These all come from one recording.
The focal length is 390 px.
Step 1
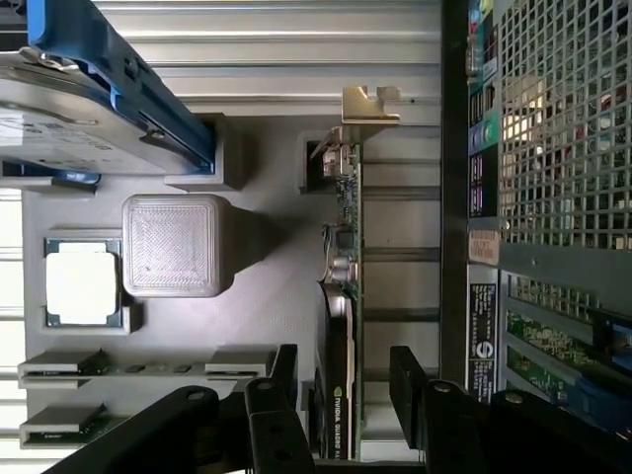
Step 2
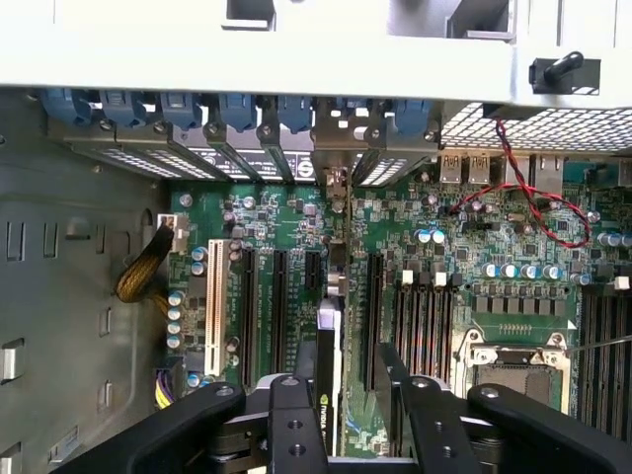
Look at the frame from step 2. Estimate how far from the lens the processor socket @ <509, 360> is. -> Maybe 10.0 inches.
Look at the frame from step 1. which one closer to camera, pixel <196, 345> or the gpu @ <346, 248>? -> That would be the gpu @ <346, 248>.
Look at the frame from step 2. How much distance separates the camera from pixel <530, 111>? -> Roughly 4.5 inches.
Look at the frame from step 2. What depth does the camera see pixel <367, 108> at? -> About 5.7 inches from the camera.
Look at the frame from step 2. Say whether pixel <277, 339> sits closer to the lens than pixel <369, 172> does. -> No
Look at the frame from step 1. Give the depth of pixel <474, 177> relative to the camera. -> Somewhere near 8.8 inches.
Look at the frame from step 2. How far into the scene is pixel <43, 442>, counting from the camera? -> About 6.1 inches from the camera.
